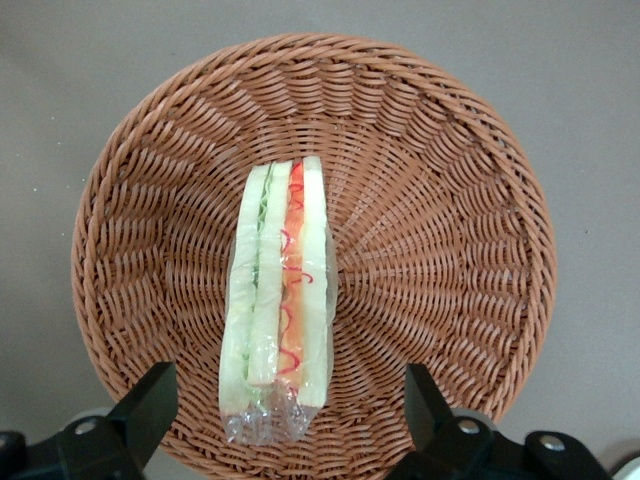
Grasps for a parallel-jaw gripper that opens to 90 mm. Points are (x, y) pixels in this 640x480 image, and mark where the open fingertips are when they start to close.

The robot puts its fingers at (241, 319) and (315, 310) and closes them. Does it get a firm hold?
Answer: No

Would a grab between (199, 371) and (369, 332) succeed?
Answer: Yes

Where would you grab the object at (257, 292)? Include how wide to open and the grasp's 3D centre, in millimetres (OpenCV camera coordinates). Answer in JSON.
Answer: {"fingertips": [[208, 323], [349, 305]], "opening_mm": 71, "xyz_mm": [-22, 35, 193]}

